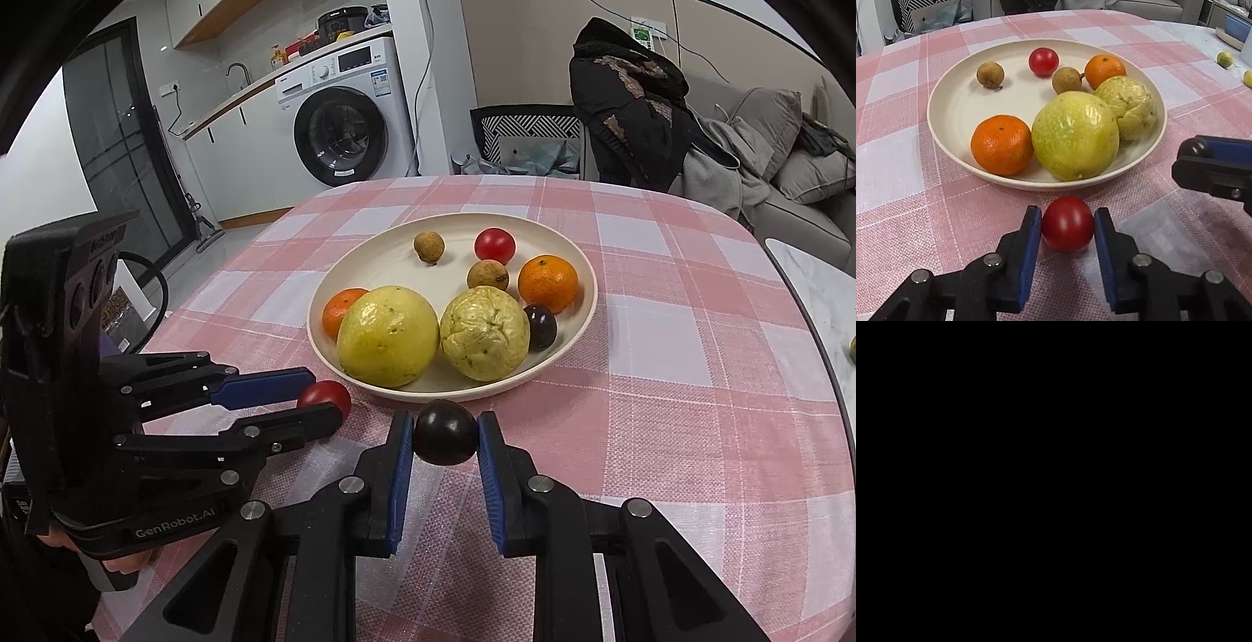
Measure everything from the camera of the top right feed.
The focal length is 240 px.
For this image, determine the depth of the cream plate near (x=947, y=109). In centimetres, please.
approximately 18.9 centimetres
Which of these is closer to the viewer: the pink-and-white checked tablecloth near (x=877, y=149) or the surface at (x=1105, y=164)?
the surface at (x=1105, y=164)
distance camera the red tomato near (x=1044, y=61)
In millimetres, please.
approximately 223 millimetres
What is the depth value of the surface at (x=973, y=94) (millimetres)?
approximately 213 millimetres
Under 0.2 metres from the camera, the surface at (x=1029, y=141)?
yes
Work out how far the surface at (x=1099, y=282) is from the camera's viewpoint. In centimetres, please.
approximately 12.0 centimetres
